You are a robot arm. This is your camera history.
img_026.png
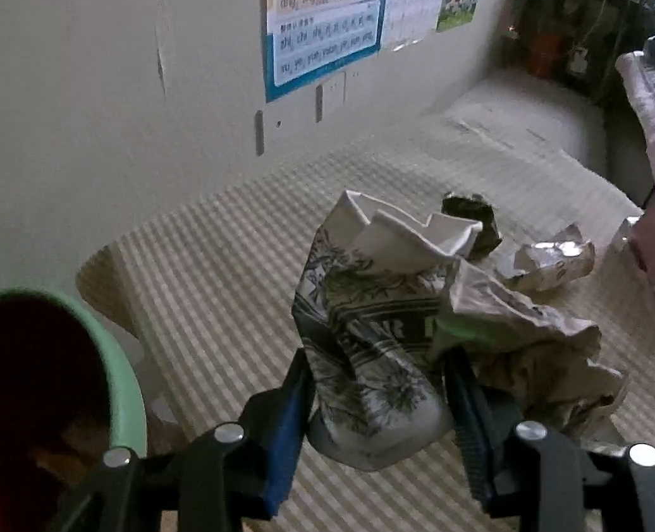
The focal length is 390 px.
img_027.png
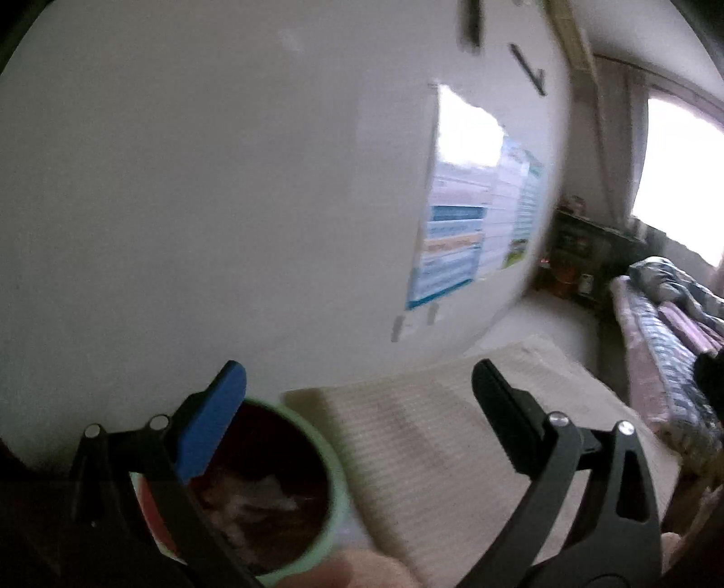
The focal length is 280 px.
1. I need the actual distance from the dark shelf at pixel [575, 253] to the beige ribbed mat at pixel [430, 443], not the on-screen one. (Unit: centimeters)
249.8 centimetres.
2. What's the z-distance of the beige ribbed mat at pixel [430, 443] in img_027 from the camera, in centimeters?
31.1 centimetres.
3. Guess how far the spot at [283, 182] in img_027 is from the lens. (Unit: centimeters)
37.0 centimetres.
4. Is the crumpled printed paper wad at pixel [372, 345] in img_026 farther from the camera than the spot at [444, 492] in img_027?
No.
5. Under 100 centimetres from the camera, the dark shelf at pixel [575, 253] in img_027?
No.
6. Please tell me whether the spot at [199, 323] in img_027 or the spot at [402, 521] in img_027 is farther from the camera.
The spot at [199, 323] in img_027.
